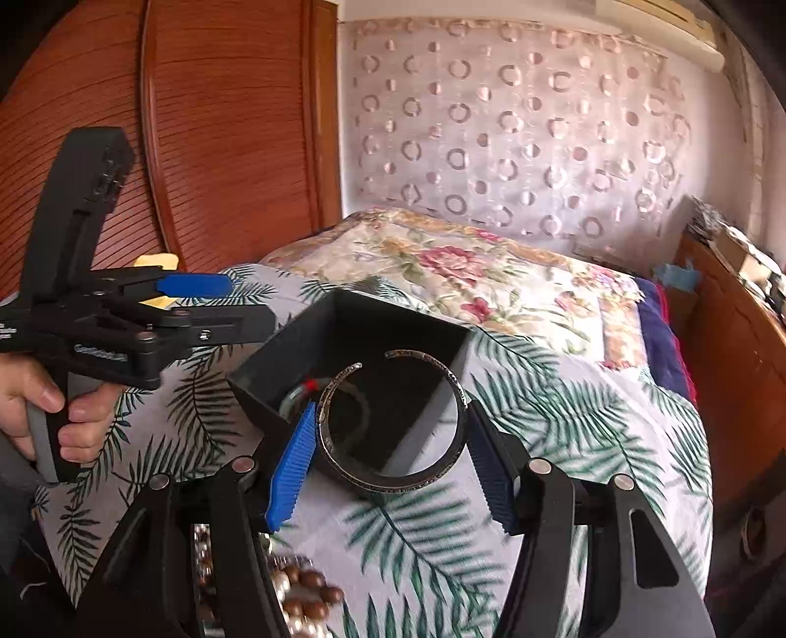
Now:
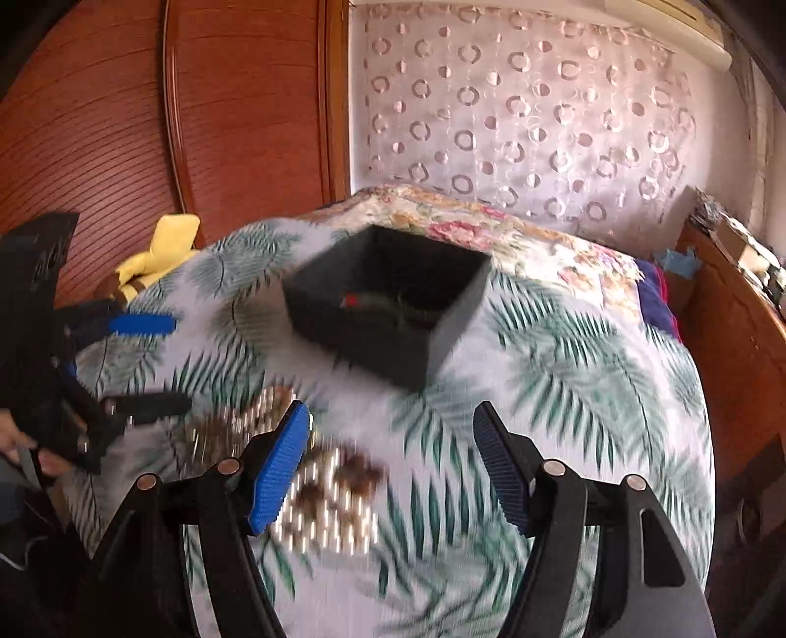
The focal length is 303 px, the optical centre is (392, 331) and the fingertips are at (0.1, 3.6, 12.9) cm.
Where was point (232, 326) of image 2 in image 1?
[191, 404]
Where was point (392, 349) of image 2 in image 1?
[351, 461]
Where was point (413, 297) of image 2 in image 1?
[382, 380]
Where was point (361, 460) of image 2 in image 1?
[316, 576]
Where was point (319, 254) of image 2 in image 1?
[273, 336]
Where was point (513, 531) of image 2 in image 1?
out of view
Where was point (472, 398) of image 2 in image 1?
[441, 514]
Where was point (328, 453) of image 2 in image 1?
[280, 572]
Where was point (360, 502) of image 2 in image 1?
[313, 624]
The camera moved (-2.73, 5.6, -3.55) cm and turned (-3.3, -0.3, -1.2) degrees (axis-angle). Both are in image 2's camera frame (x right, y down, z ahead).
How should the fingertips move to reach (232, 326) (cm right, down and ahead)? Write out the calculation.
Same point in image 1: (191, 404)
Lens distortion: too large to triangulate
Estimated depth ≈ 26.5 cm
Right of the camera ≈ -15.5 cm
Down from the camera ≈ -0.4 cm
From the fingertips = (right, down, depth) - fingertips = (-15.5, -0.4, 26.5) - (0.1, 3.6, 12.9) = (-15.6, -4.0, 13.6) cm
Between the fingers? no
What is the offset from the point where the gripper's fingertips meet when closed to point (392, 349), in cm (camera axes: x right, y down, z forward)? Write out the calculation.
Same point in image 1: (351, 461)
Lens distortion: too large to triangulate
Estimated depth ≈ 19.0 cm
Right of the camera = (x - centre x) * depth / focal length = (392 - 392) * 19.0 / 303 = 0.0 cm
Down from the camera = (y - centre y) * depth / focal length = (349 - 331) * 19.0 / 303 = 1.1 cm
From the fingertips = (right, down, depth) - fingertips = (0.0, 1.1, 19.0) - (0.1, 3.6, 12.9) = (-0.1, -2.5, 6.1) cm
Between the fingers? no
